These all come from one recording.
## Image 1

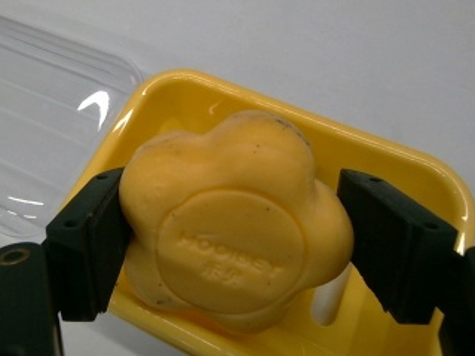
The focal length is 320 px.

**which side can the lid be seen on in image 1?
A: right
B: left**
B

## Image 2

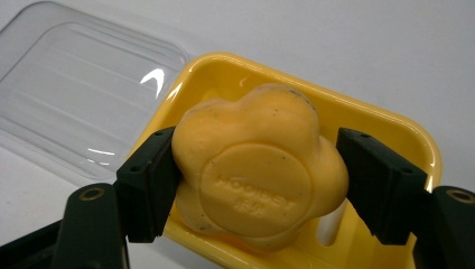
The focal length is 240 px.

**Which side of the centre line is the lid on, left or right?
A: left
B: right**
A

